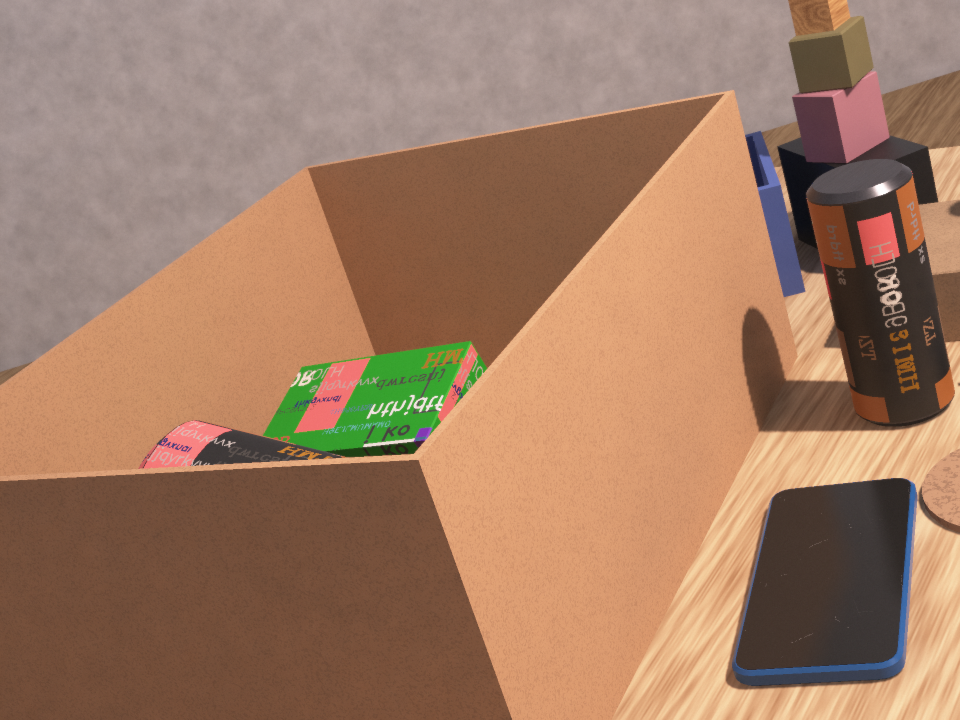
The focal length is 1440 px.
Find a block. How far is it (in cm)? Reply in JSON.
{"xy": [841, 121], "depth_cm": 93.3}
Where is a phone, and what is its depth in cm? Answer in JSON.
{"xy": [830, 586], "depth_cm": 64.0}
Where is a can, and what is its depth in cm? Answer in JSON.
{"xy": [881, 291], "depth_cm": 72.9}
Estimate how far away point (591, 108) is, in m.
3.611
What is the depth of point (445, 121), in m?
3.600
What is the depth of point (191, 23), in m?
3.474
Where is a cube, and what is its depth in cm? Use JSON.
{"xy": [832, 57], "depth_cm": 92.3}
